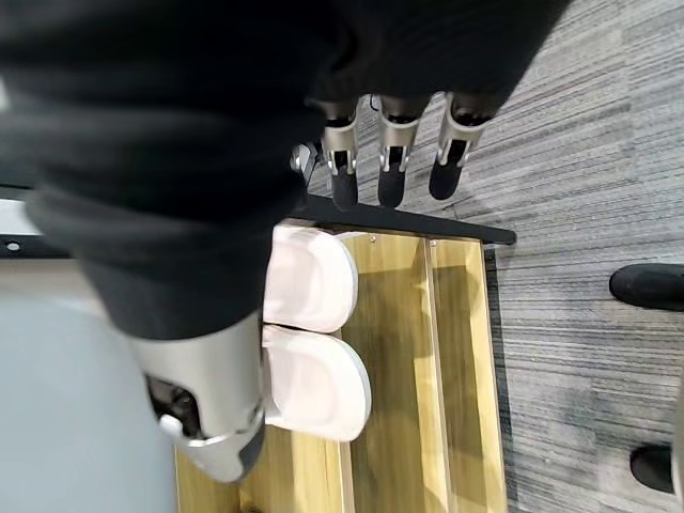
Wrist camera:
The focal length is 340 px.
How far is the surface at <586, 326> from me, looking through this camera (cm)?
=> Approximately 51.9 cm.
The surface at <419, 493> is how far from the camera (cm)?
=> Approximately 42.0 cm.
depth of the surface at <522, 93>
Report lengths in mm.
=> Approximately 570 mm.
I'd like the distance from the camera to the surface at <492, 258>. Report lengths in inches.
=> Approximately 24.2 in.
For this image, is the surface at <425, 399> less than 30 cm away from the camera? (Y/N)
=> N.
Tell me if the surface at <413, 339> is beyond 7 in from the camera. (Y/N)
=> Y.
